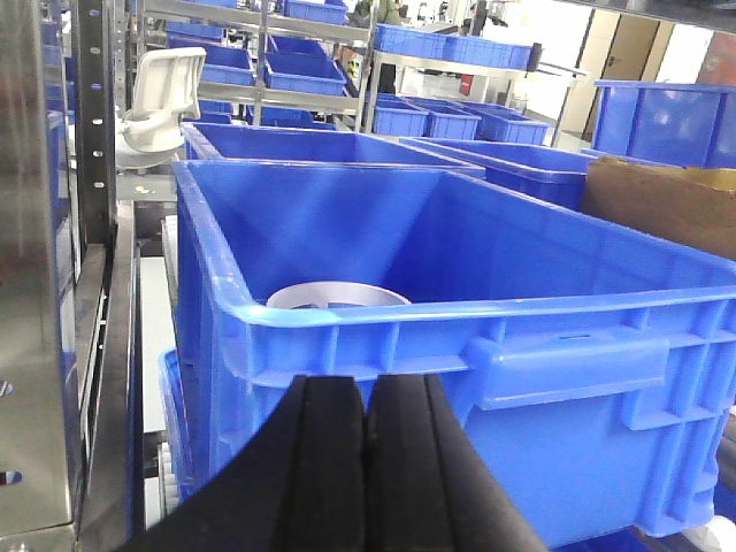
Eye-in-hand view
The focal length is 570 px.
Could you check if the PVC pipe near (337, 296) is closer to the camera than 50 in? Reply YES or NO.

YES

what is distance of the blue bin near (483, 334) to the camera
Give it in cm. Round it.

~26 cm

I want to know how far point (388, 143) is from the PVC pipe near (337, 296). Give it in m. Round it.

~0.41 m

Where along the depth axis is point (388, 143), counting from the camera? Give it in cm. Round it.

~98 cm

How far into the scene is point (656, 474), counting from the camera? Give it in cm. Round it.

~33 cm

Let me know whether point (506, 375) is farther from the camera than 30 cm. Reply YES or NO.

NO

